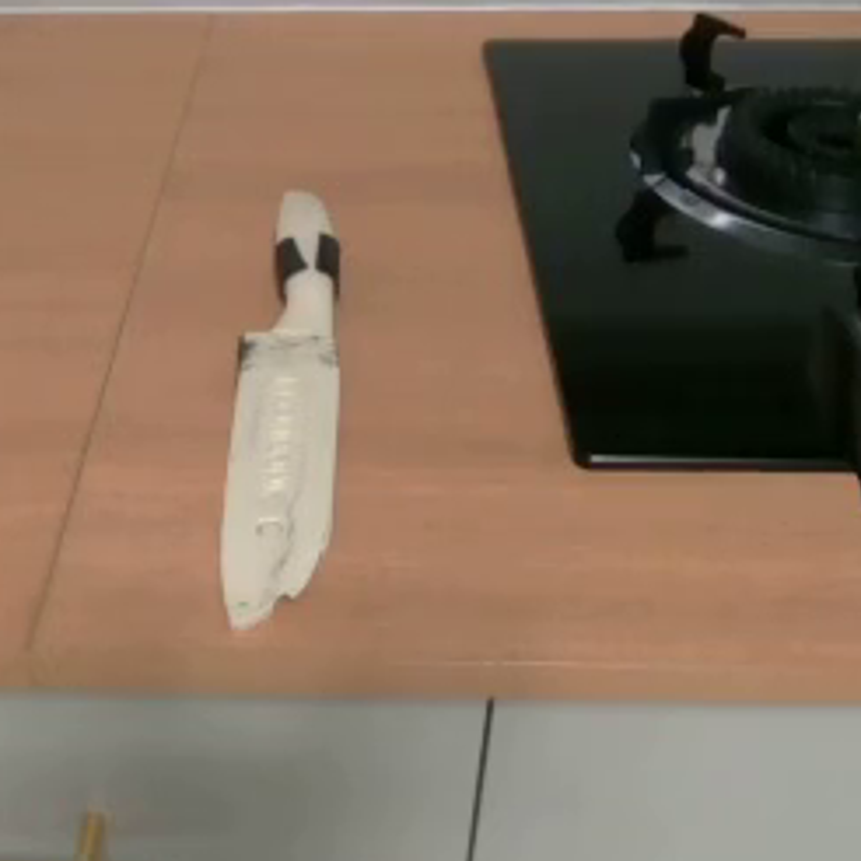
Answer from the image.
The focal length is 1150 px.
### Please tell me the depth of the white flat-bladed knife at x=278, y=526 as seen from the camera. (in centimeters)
39 centimetres.

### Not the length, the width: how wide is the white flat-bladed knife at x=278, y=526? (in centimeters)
4 centimetres.

